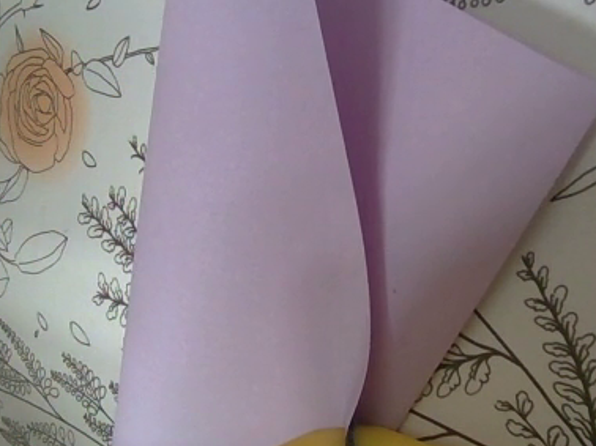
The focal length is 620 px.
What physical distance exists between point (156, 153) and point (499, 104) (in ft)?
0.189

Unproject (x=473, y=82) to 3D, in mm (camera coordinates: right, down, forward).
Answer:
(22, -18, 76)

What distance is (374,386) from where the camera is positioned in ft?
0.294

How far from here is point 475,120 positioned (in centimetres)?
7.6

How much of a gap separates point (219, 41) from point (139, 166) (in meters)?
0.034

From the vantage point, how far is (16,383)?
0.491 feet

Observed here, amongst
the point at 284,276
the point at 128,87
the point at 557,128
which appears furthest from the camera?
the point at 128,87

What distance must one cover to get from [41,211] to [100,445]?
0.168 feet

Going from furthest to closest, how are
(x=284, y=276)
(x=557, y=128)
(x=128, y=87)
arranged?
(x=128, y=87)
(x=284, y=276)
(x=557, y=128)

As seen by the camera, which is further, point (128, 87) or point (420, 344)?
point (128, 87)

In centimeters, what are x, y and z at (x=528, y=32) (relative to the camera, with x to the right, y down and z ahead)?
(2.8, -2.4, 7.4)

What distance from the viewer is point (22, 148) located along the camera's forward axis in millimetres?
138

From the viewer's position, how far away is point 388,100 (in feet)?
0.267

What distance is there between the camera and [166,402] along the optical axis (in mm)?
112

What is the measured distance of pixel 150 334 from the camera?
0.368 ft

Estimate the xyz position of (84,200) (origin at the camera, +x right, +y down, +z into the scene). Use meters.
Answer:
(-0.043, -0.004, 0.128)

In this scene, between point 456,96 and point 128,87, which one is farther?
point 128,87

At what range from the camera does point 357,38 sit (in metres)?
0.083

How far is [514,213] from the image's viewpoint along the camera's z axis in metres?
0.076

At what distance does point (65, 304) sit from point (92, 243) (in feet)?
0.057

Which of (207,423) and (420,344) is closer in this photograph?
(420,344)

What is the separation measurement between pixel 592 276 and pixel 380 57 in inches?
1.53

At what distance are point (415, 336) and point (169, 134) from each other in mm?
51
